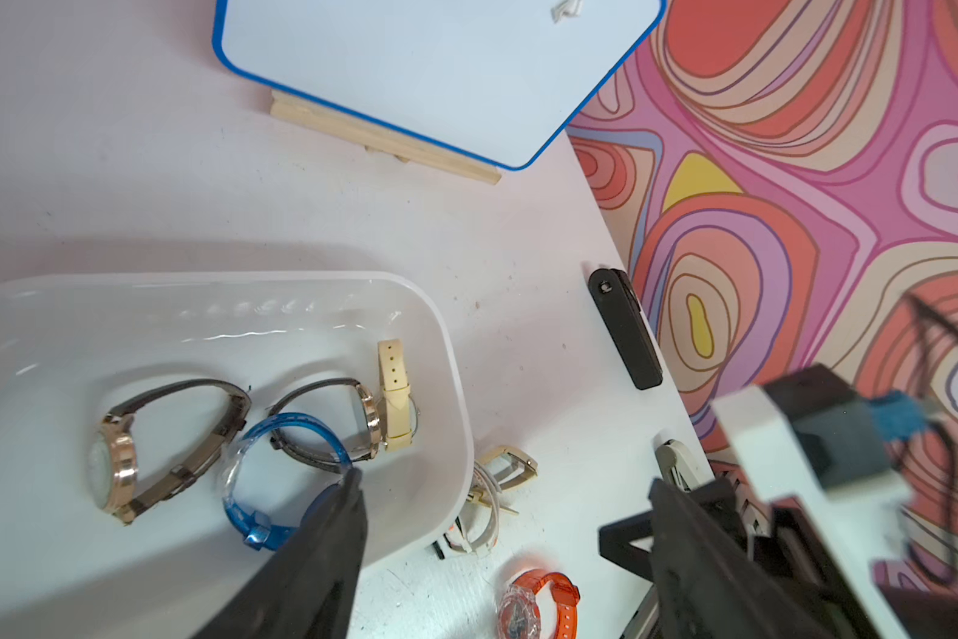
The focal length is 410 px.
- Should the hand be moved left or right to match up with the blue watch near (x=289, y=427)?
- left
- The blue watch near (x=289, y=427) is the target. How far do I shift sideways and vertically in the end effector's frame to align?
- left by 139 mm; down by 114 mm
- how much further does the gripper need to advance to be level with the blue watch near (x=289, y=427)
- about 135 mm
